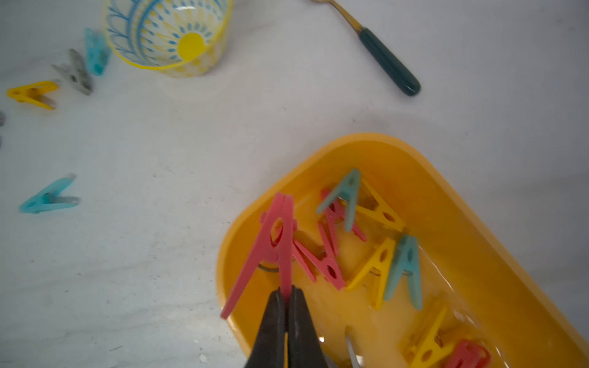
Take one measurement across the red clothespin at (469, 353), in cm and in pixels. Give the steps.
True span ≈ 3.2 cm
Endpoints: (452, 353), (490, 353)
Span in the image = 490 - 452 = 38 px
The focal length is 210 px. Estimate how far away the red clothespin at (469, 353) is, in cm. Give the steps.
Distance from the camera = focal length × true span / span in the image = 210 × 3.2 / 38 = 17.7 cm
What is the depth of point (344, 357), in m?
0.183
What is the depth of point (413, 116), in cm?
21.2
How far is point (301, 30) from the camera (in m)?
0.239
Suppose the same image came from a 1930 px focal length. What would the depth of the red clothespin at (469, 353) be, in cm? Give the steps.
Distance from the camera = focal length × true span / span in the image = 1930 × 3.2 / 38 = 162.5 cm
